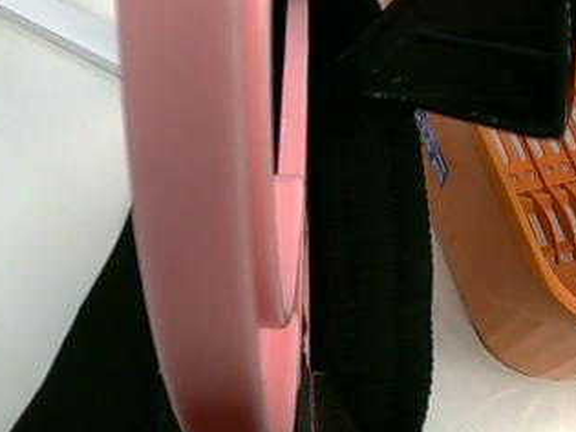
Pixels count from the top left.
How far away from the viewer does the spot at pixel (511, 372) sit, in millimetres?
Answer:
About 526 mm.
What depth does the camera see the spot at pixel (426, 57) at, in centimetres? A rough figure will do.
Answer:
Roughly 22 cm from the viewpoint.
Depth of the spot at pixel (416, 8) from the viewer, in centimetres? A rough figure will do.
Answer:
Depth: 21 cm.
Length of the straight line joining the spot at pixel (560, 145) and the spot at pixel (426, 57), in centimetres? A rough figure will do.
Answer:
Estimated: 43 cm.
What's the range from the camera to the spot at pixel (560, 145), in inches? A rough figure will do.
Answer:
About 24 in from the camera.
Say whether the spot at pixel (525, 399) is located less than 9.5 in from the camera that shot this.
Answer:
No
